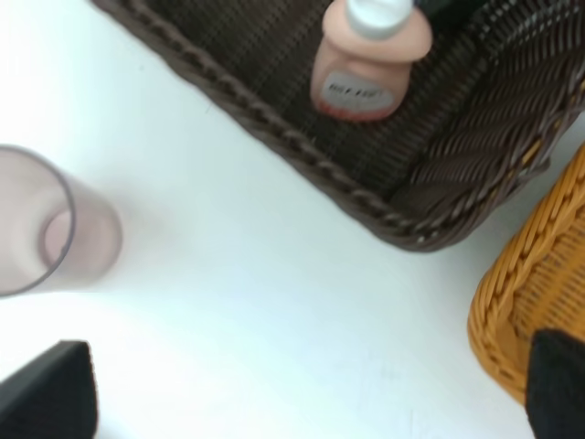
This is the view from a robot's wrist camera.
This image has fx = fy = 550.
How far am I from the bottle located at <375, 38>, measured at the fingertips? Round it. -> 18 cm.
if the hand moves 40 cm straight ahead, does it still fall short of the orange-tan basket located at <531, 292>
Return a boolean. -> False
How far left or right of the fingertips is the orange-tan basket? Round it. -> Right 14 cm.
